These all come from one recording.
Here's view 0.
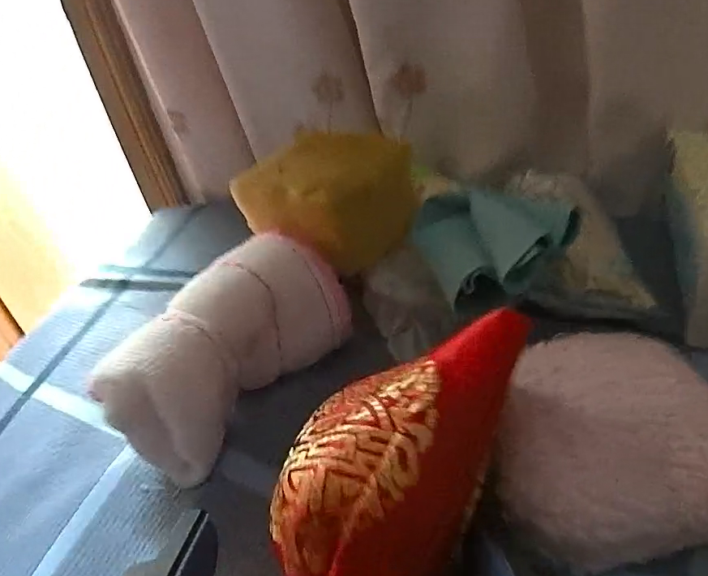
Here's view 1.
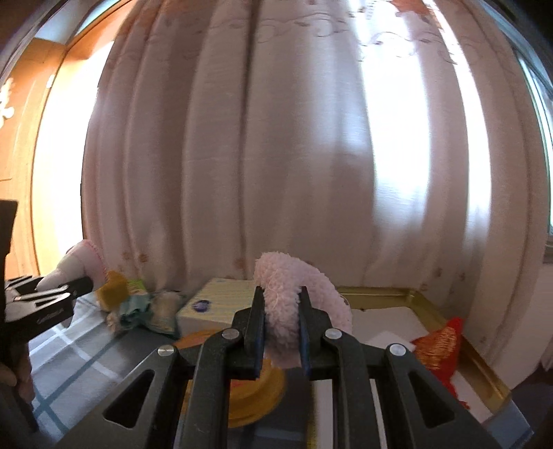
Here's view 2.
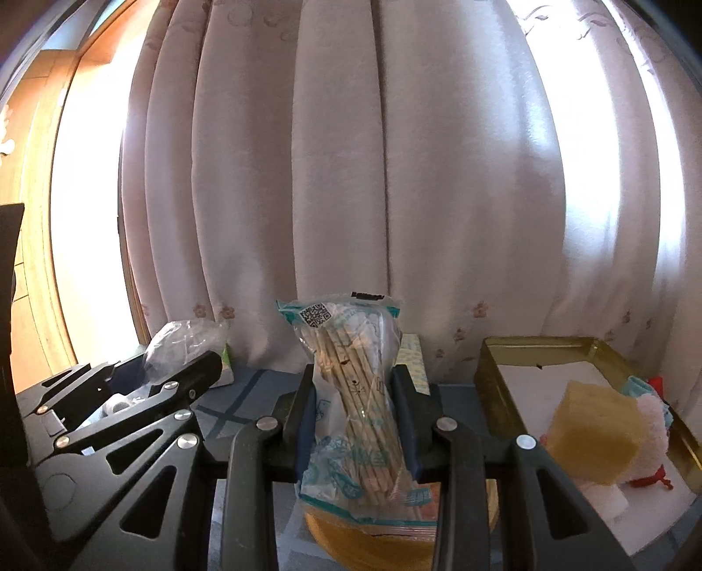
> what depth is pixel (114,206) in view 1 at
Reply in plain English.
Approximately 30 centimetres.
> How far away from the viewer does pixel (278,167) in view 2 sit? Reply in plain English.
I'd estimate 24 centimetres.
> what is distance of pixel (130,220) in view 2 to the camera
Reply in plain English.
Depth: 25 centimetres.
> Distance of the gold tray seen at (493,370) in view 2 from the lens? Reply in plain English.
I'd say 23 centimetres.
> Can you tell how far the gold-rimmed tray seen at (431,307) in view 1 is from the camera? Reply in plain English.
It's roughly 25 centimetres from the lens.
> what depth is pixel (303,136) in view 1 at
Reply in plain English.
27 centimetres or so.
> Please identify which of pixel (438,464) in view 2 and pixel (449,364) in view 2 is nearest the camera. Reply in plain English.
Pixel (438,464) in view 2, it seems.
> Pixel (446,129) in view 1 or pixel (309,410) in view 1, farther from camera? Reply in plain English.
My answer is pixel (446,129) in view 1.
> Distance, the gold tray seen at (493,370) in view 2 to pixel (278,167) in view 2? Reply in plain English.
approx 29 centimetres
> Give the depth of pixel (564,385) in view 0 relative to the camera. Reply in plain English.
Approximately 12 centimetres.
